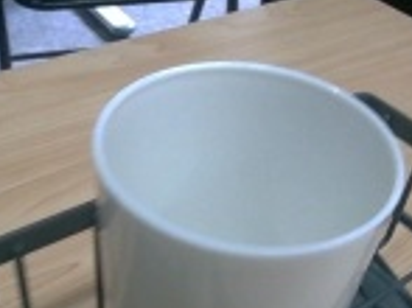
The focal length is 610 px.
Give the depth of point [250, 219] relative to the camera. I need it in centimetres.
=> Approx. 19.5 centimetres
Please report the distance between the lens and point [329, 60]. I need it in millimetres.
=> Approx. 479 millimetres
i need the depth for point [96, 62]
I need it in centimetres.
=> Approx. 45.0 centimetres
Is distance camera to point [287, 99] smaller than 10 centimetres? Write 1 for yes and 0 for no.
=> 0
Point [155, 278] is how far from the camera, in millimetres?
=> Approx. 135 millimetres
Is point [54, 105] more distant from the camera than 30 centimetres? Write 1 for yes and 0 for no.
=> 1
